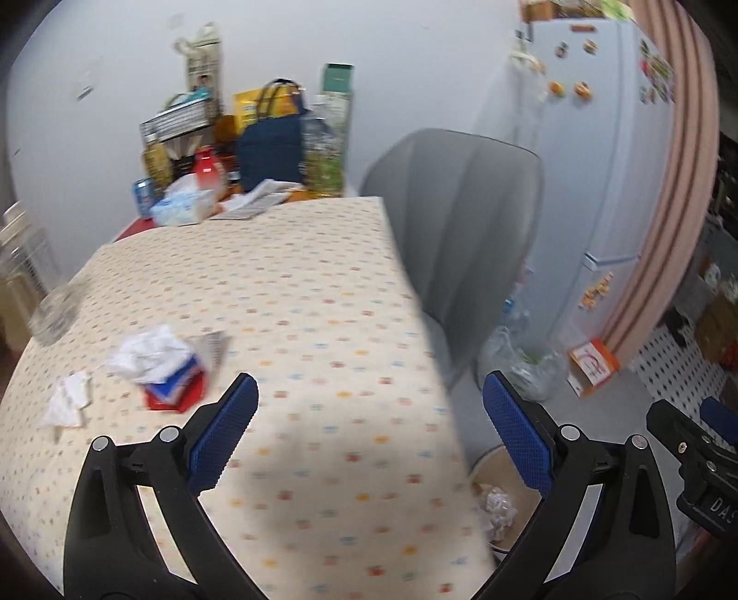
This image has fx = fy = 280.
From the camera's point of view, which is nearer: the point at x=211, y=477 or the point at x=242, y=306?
The point at x=211, y=477
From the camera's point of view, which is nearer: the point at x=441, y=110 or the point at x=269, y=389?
The point at x=269, y=389
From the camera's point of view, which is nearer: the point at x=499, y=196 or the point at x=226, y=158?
The point at x=499, y=196
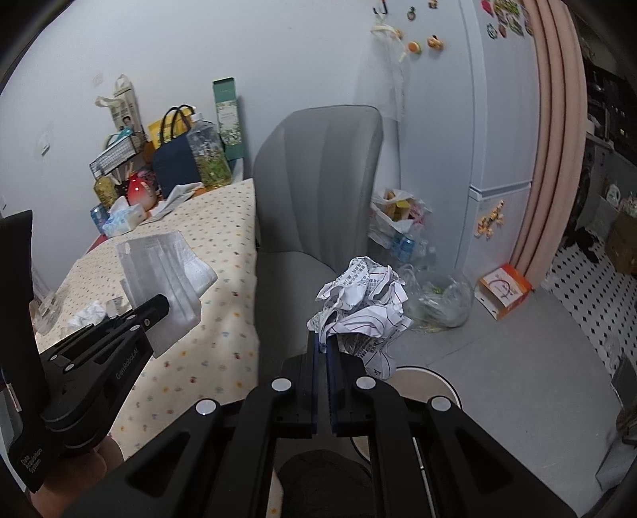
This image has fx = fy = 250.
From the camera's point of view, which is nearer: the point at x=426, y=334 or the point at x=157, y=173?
The point at x=157, y=173
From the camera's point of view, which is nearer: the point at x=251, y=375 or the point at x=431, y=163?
The point at x=251, y=375
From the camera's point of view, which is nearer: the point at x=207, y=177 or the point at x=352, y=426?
The point at x=352, y=426
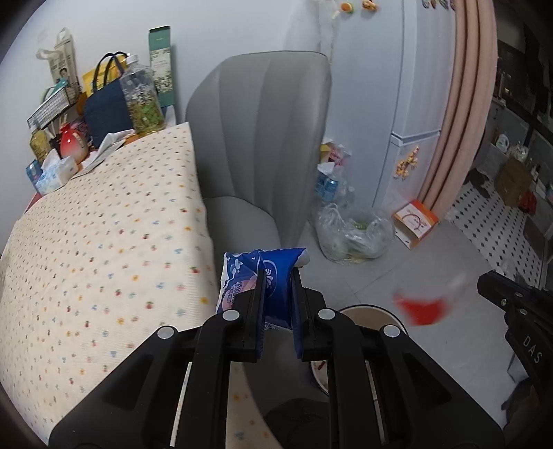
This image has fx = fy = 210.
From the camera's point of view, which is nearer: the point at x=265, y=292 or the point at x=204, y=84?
The point at x=265, y=292
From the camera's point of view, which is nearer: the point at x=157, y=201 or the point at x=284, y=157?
The point at x=157, y=201
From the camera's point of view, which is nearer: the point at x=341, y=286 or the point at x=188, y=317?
The point at x=188, y=317
